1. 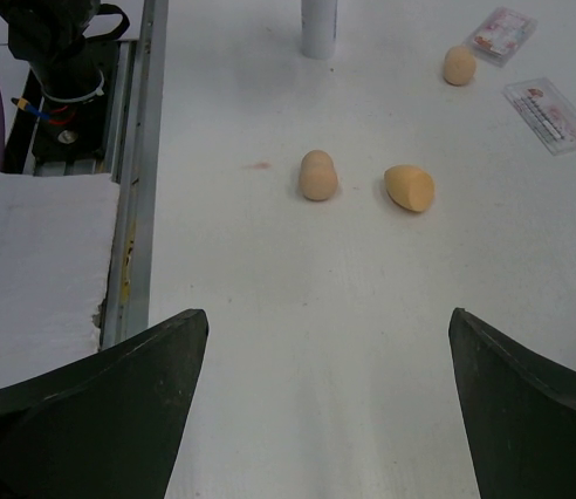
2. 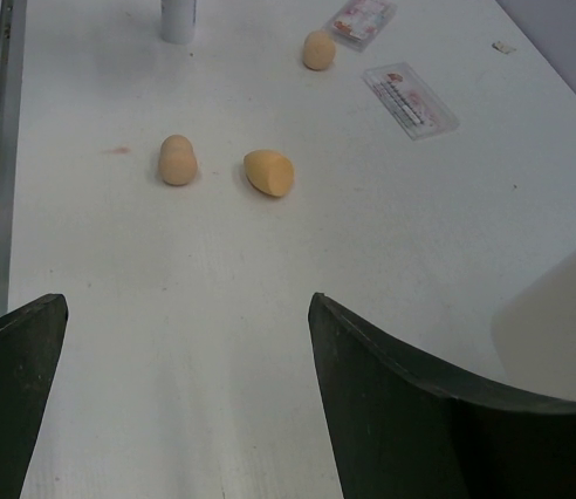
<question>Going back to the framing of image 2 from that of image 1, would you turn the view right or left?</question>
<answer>right</answer>
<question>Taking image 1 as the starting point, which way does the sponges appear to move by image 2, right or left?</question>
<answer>left</answer>
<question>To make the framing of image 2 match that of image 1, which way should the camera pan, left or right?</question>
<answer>left</answer>
